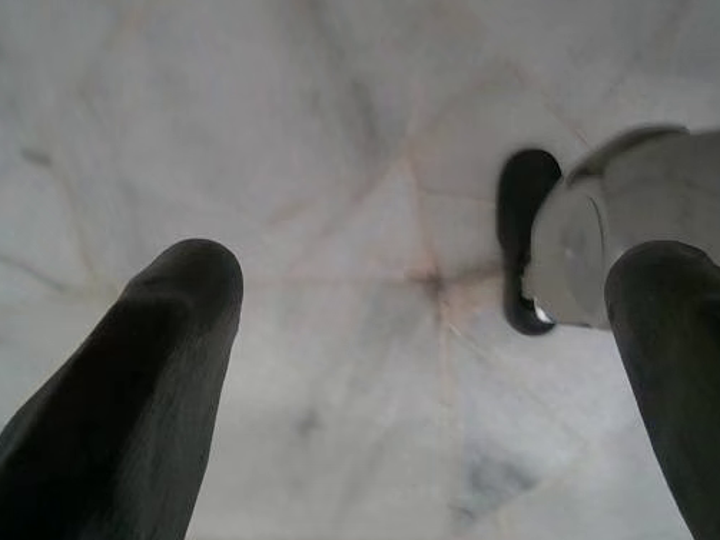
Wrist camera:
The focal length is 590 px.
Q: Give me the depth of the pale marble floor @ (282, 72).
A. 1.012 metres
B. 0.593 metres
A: B. 0.593 metres
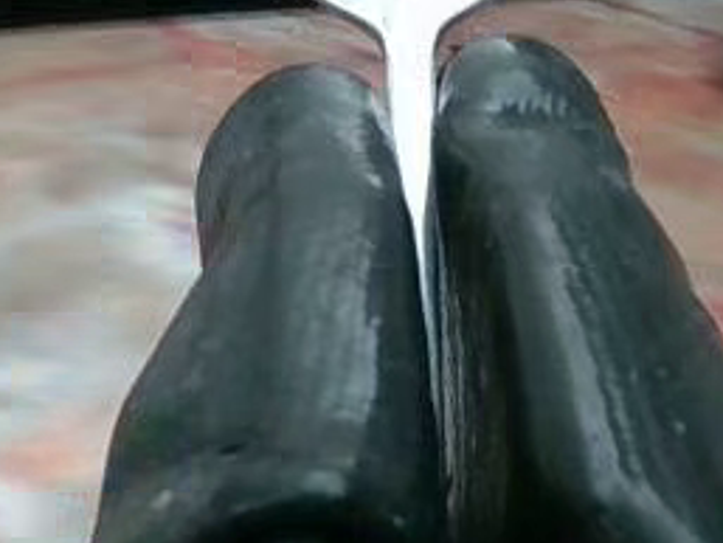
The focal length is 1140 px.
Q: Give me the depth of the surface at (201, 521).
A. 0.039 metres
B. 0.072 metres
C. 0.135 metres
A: B. 0.072 metres
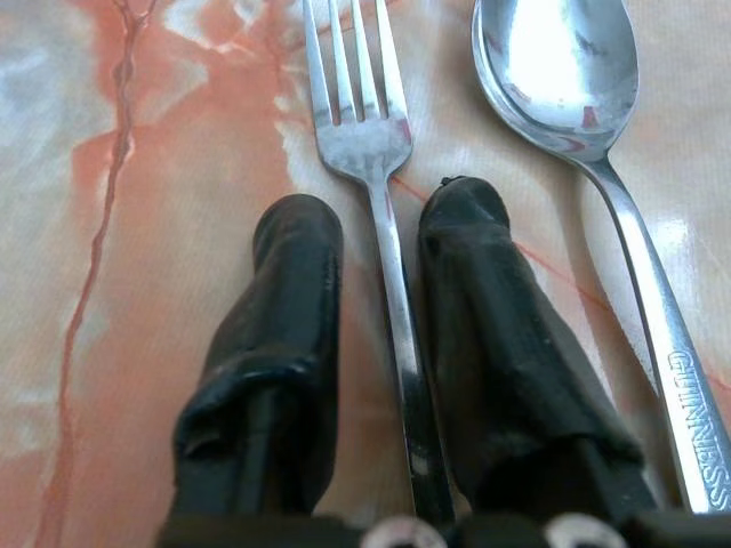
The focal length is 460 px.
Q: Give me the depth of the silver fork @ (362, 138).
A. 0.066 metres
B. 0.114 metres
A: B. 0.114 metres
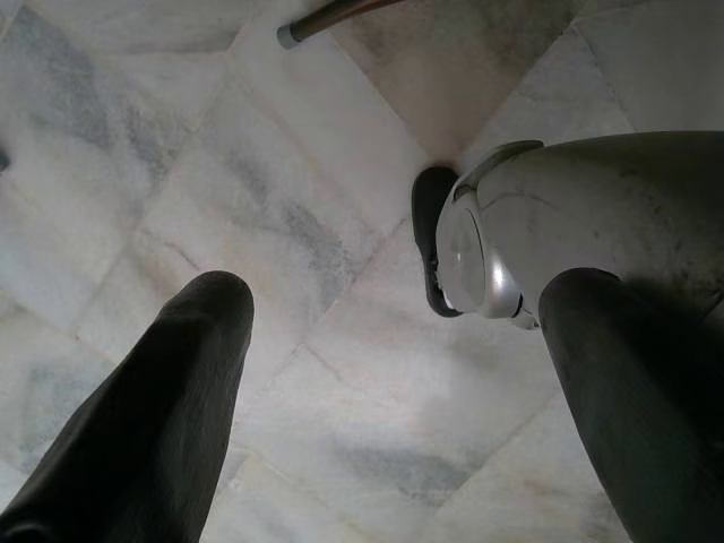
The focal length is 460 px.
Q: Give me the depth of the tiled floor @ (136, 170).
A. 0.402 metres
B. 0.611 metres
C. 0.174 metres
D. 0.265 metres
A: B. 0.611 metres
